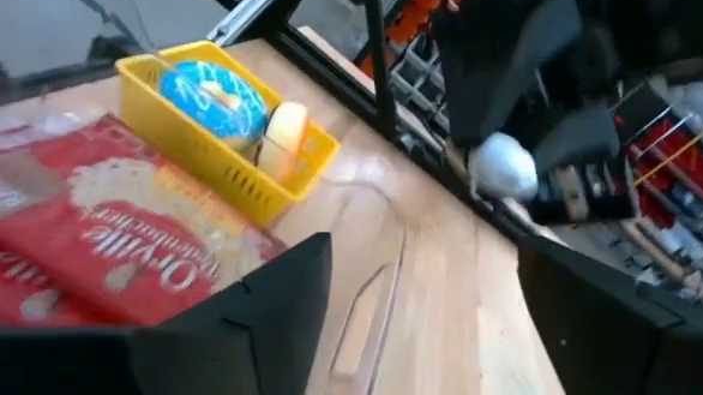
1. Does the yellow basket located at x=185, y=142 sit on the left-hand side of the gripper in this picture?
yes
2. What side-to-side motion aligns the claw with the red popcorn packet located at x=134, y=238? Tell me briefly.
Approximately 13 centimeters left.
3. Still short of the blue frosted donut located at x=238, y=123 after the jaws advance 10 centimeters straight ahead?
yes
